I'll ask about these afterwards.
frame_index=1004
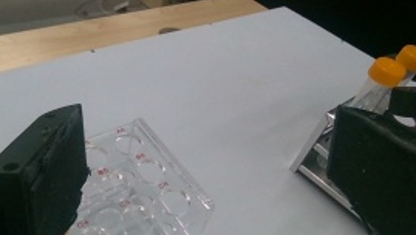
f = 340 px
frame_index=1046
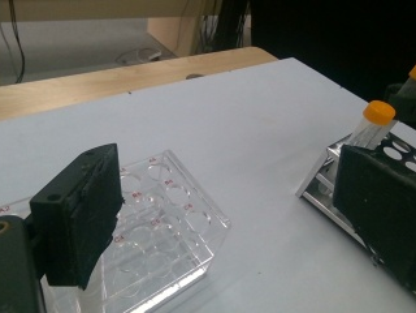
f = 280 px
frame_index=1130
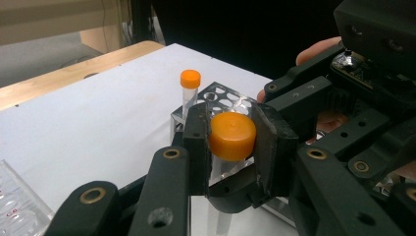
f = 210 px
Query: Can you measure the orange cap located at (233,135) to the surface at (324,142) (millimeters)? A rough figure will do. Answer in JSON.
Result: {"answer_mm": 45}
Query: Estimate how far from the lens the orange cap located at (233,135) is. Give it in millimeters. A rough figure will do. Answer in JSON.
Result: {"answer_mm": 96}
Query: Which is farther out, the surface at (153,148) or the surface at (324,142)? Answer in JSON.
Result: {"answer": "surface at (153,148)"}
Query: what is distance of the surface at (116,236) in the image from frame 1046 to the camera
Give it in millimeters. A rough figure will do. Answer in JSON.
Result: {"answer_mm": 163}
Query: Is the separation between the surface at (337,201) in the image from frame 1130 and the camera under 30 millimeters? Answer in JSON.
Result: {"answer": false}
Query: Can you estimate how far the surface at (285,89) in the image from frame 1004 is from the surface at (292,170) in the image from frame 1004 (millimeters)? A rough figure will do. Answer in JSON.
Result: {"answer_mm": 139}
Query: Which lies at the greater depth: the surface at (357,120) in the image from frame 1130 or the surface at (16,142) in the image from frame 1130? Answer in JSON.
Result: {"answer": "surface at (16,142) in the image from frame 1130"}
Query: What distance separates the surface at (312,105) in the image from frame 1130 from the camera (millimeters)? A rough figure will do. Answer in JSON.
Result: {"answer_mm": 130}
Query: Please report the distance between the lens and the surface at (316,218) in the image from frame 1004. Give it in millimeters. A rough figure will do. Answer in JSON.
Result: {"answer_mm": 293}
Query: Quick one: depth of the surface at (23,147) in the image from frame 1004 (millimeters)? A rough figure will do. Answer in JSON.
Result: {"answer_mm": 68}
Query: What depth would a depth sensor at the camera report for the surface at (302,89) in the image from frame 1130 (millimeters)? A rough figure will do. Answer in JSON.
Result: {"answer_mm": 129}
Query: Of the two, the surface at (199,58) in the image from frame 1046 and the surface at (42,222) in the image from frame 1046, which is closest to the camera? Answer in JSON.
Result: {"answer": "surface at (42,222) in the image from frame 1046"}
